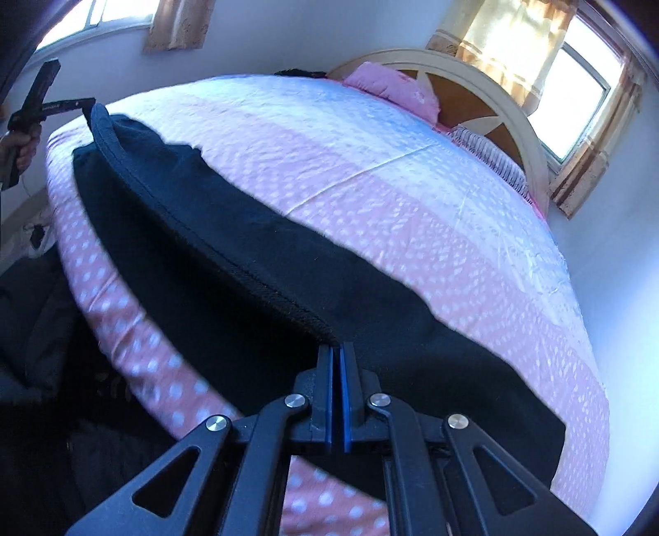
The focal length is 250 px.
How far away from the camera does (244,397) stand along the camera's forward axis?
0.151 metres

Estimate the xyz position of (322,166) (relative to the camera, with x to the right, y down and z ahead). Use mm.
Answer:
(-16, -196, 390)

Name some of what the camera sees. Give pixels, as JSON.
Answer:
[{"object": "black pants", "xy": [255, 247]}]

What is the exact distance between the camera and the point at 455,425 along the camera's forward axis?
0.062m

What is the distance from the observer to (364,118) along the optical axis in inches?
27.25

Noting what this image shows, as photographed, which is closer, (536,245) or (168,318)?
(168,318)

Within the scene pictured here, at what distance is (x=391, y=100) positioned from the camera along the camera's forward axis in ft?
3.571

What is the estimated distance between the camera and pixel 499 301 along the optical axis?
1.092 feet

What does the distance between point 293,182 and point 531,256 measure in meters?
0.645

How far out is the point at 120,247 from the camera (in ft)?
0.586

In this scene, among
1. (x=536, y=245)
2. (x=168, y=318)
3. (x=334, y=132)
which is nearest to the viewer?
(x=168, y=318)

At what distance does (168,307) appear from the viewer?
6.65 inches

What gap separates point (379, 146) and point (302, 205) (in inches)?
14.68

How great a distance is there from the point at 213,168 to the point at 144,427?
1.062 feet

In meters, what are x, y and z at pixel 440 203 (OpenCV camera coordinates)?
(0.222, -0.165, 0.464)

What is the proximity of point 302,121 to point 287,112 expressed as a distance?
6.1cm

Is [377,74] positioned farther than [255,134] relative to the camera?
Yes

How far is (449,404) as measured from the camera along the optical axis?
17.5cm
